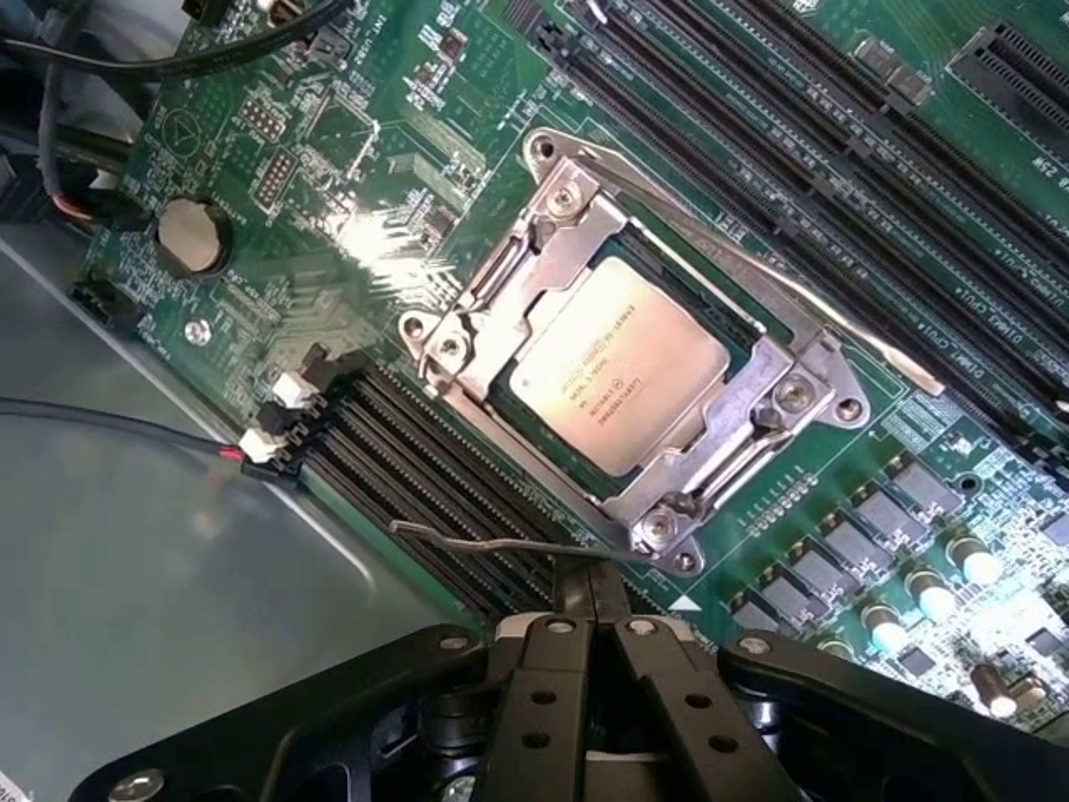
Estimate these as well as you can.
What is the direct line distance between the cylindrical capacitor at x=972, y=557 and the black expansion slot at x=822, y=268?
approx 7.4 centimeters
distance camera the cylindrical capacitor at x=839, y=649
Its depth is about 16.7 centimeters.
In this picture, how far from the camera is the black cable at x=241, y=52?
Roughly 14.5 centimeters.
